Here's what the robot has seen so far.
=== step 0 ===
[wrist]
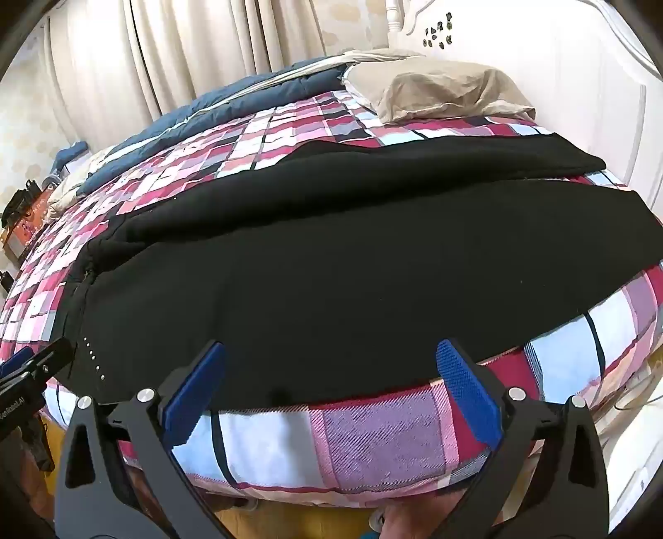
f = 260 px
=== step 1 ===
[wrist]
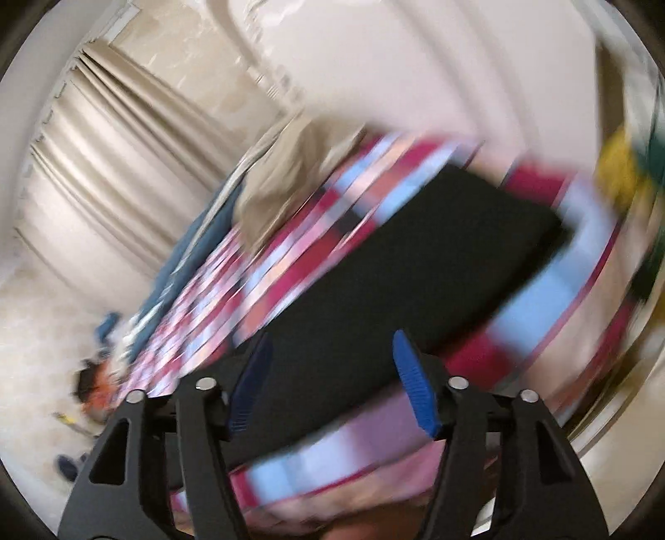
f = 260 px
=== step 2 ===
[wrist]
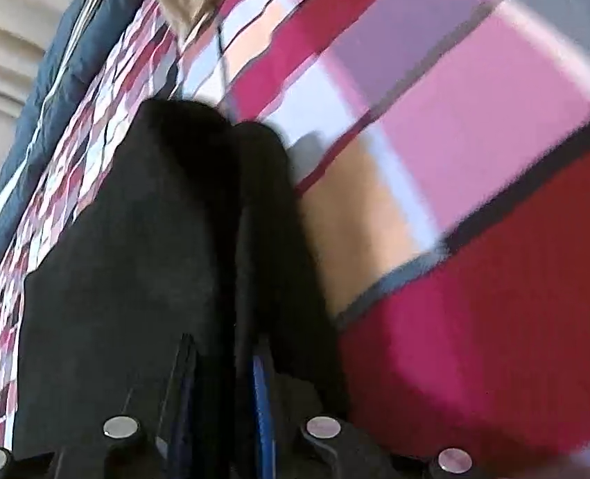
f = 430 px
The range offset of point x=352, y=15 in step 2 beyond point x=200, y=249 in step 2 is 0.035 m.
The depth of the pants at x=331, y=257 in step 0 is 0.182 m.
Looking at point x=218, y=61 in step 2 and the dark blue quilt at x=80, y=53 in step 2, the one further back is the dark blue quilt at x=80, y=53 in step 2.
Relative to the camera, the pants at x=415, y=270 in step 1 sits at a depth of 0.204 m.
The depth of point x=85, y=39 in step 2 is 0.773 m.
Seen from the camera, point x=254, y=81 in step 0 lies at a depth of 0.693 m.
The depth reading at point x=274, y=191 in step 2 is 0.160 m.
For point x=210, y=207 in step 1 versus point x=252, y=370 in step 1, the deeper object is point x=210, y=207 in step 1.
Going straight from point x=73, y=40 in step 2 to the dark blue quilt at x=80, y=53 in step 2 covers 0.044 m.
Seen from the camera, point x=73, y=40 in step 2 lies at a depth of 0.788 m.
